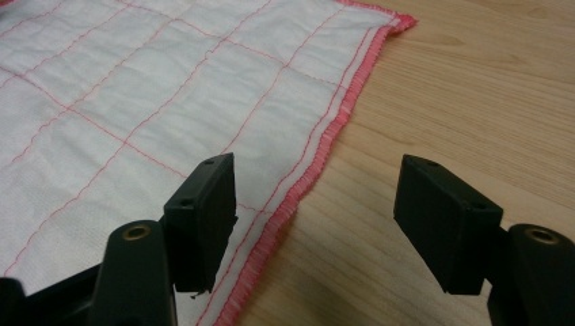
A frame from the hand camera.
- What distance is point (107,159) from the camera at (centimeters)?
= 14.8
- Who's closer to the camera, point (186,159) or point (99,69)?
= point (186,159)
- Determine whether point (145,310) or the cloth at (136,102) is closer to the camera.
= point (145,310)
